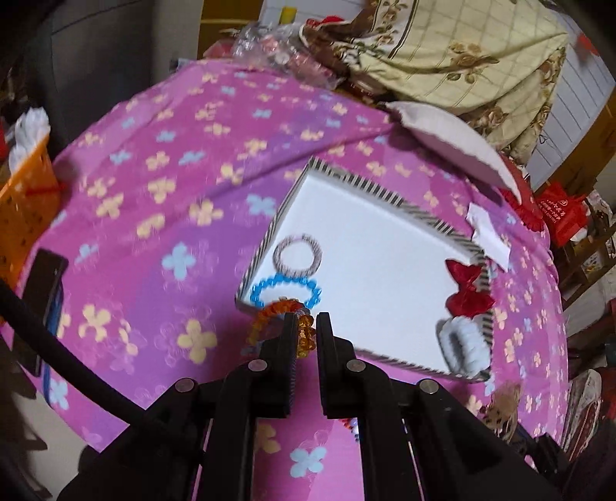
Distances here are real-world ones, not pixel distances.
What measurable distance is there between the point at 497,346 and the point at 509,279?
0.19m

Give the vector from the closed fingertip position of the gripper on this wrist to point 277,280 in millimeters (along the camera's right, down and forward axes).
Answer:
(-32, -12, 117)

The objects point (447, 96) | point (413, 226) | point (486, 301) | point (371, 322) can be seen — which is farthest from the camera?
point (447, 96)

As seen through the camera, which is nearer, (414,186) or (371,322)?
(371,322)

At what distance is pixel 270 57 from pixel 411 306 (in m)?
0.86

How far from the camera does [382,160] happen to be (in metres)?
0.43

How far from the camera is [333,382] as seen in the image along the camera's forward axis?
0.07 m

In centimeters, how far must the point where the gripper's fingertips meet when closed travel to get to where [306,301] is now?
11.7

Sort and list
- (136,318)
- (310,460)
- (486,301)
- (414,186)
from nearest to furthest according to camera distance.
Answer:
(310,460) → (136,318) → (486,301) → (414,186)

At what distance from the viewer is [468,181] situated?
1.629 ft

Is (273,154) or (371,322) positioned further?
(273,154)

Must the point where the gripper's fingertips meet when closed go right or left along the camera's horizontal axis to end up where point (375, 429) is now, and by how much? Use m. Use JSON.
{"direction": "right", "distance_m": 0.017}

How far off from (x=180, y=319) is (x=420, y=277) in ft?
1.00

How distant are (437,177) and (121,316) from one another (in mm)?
632

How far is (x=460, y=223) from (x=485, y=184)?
1.021 feet

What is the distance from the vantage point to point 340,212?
1.063 ft

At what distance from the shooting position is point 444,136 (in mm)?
408

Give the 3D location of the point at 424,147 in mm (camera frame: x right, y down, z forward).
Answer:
(313, -300, 530)

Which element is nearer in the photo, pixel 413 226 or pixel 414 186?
pixel 413 226

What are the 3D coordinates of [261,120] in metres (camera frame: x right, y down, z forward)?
(-0.091, -0.274, 0.404)

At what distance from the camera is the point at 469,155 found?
42.0 centimetres

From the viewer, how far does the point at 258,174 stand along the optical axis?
311 millimetres

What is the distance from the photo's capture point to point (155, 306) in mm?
203

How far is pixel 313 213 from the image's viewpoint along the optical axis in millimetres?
311

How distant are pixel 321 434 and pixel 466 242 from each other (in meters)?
0.36

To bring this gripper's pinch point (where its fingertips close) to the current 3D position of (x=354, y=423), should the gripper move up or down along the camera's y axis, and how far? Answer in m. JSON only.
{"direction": "down", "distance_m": 0.126}

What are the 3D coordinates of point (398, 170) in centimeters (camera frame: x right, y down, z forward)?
(18.2, -17.7, 43.2)
